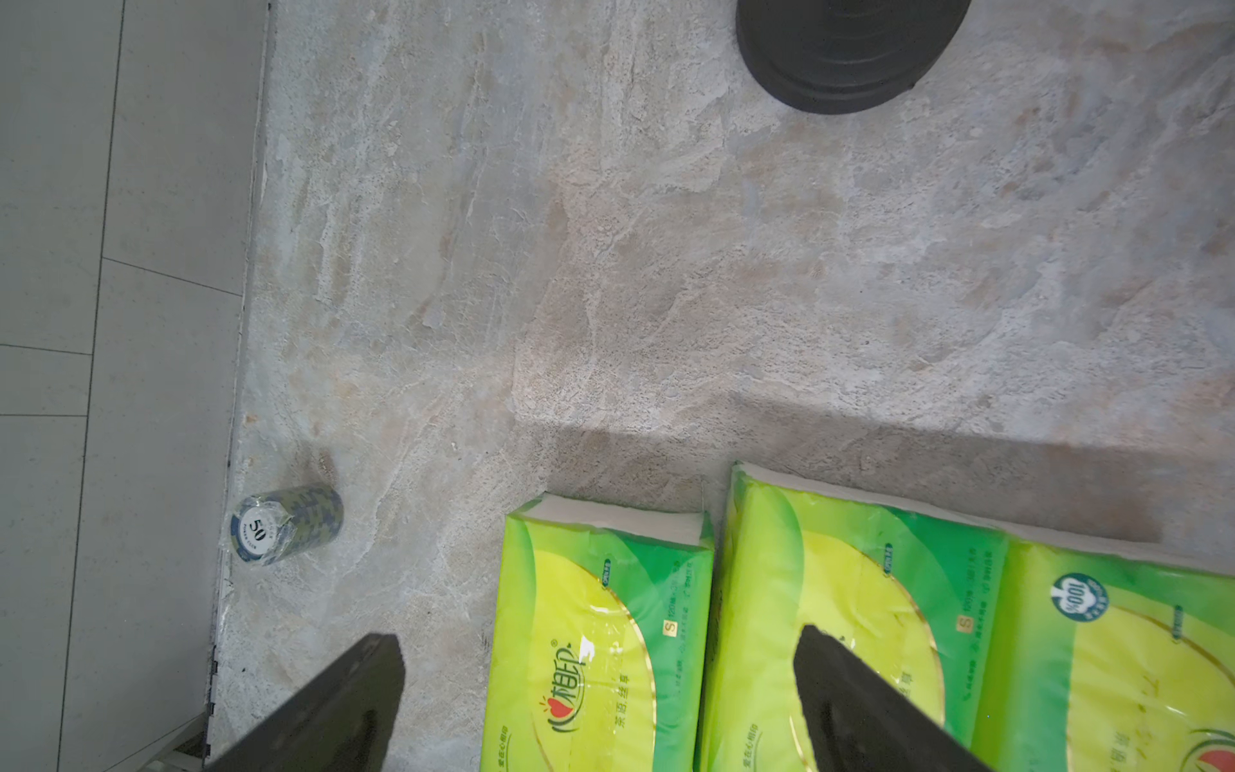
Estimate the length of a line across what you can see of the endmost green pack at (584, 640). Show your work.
Real size ≈ 9.1 cm
Edges: (494, 631), (703, 652)
Size in the image = sqrt((703 - 494)^2 + (652 - 631)^2) = 210 px
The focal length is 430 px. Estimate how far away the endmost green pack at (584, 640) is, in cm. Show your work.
Distance from the camera = focal length * real size / size in the image = 430 * 9.1 / 210 = 18.6 cm
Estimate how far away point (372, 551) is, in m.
0.28
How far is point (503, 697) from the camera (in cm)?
19.1
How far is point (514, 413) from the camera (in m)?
0.26
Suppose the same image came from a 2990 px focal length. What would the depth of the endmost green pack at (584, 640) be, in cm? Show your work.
Distance from the camera = focal length * real size / size in the image = 2990 * 9.1 / 210 = 129.6 cm
